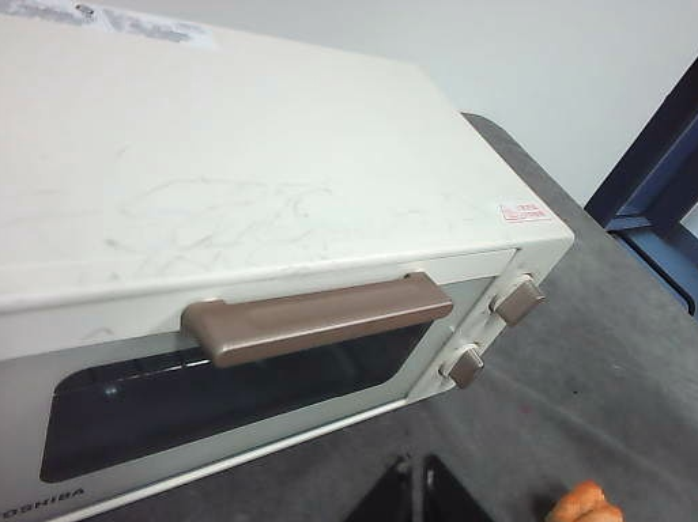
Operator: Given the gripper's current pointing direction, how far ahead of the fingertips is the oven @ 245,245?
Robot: 0.144 metres
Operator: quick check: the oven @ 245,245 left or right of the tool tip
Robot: left
